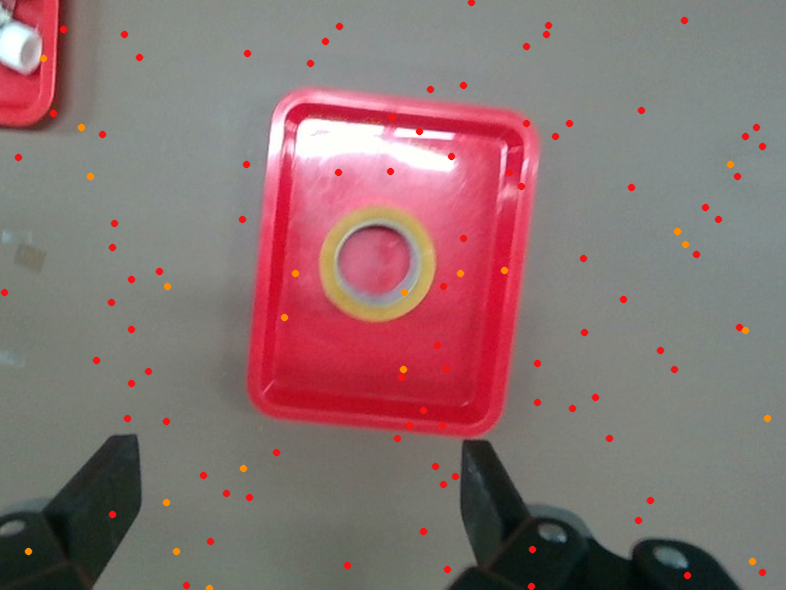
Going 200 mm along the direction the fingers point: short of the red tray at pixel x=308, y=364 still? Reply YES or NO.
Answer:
YES
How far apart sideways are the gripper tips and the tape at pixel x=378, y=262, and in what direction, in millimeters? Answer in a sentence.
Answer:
It comes to 53 mm to the right.
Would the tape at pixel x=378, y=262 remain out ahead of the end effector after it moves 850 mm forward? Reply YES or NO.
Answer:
NO
